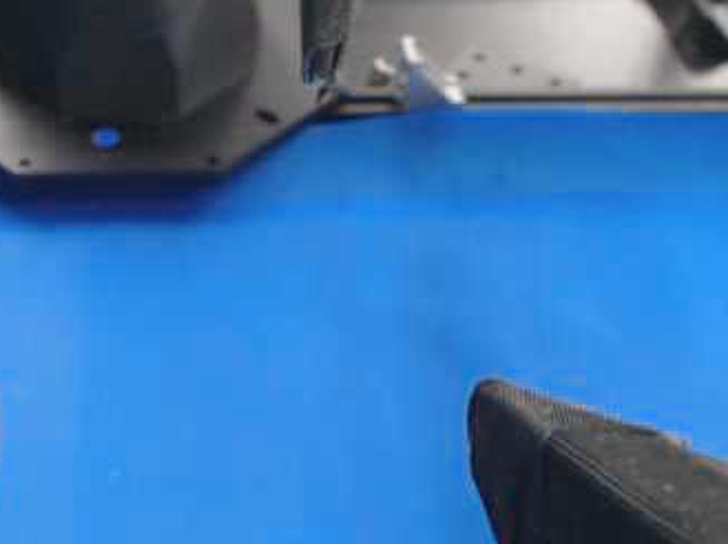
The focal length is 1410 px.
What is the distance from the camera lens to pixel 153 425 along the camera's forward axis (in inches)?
19.88

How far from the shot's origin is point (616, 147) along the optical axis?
0.632 m

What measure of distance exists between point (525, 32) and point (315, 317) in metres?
0.243

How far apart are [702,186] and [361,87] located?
15.5 cm

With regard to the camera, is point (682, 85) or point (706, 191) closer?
point (706, 191)

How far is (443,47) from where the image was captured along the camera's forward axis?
28.05 inches

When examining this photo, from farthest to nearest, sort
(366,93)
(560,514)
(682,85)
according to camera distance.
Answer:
(682,85) → (366,93) → (560,514)

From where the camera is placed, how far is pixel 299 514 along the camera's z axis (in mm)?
482

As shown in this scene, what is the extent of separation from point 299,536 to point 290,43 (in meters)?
0.262

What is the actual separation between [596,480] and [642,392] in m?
0.428

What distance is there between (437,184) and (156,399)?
17.2cm

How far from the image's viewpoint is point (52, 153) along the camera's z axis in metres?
0.577

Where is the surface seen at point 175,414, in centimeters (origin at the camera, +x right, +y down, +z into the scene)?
(-6.8, 5.2, 51.0)

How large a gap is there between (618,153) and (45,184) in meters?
0.248

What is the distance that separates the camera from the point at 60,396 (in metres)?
0.510

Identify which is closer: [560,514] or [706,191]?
[560,514]

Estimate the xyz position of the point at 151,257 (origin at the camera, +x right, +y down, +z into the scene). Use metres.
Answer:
(-0.086, -0.006, 0.572)

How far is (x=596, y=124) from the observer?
62.9 cm

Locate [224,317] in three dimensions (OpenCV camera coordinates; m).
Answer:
(-0.054, 0.018, 0.551)

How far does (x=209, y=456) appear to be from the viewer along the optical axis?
497 millimetres

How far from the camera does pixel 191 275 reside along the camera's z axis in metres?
0.566

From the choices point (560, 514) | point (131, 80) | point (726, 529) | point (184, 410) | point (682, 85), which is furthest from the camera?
point (682, 85)

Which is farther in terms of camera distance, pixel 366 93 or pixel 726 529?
pixel 366 93
